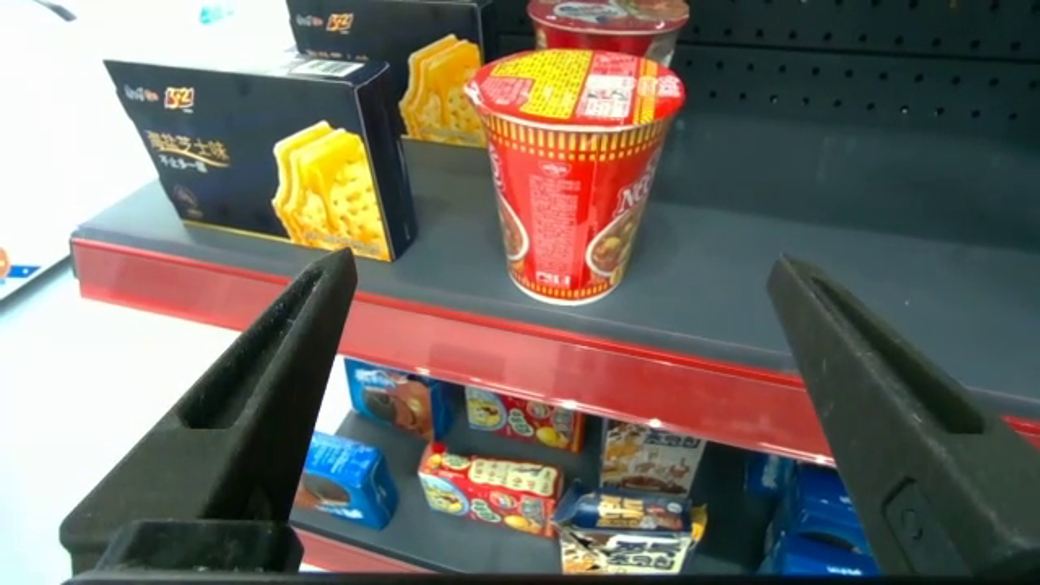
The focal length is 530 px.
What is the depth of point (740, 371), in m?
0.24
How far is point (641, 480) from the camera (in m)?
0.57
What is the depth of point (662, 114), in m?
0.20
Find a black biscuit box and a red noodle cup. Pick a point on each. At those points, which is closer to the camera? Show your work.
Black biscuit box: pixel (267, 155), depth ~ 27.2 cm
Red noodle cup: pixel (572, 171), depth ~ 20.9 cm
Compare the depths: 20.9 < 27.2
Closer: red noodle cup
